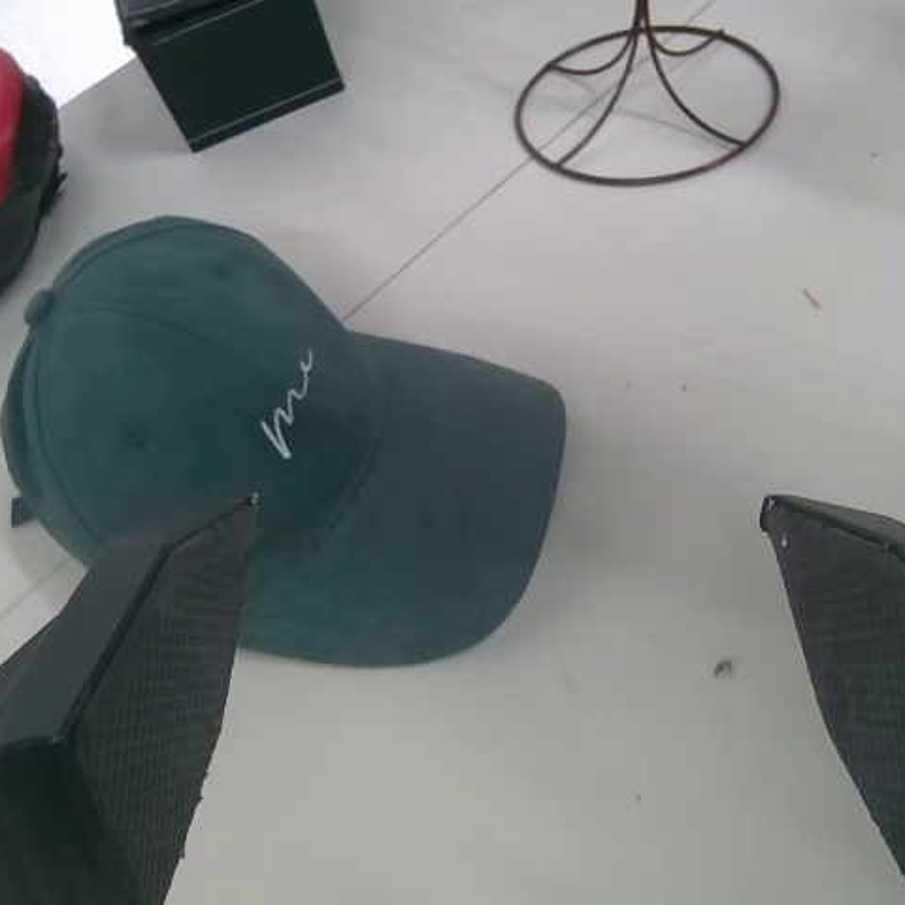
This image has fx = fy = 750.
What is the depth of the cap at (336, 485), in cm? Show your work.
True size ≈ 22.5 cm
Opposite edges: (27, 332), (528, 581)
Apparent size = √((528 − 27)² + (581 − 332)²) = 559 px
Distance from the camera = focal length × true size ÷ apparent size = 750 × 22.5 ÷ 559 = 30.2 cm
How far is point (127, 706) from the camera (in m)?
0.07
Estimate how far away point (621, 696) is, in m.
0.27
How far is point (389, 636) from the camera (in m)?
0.29
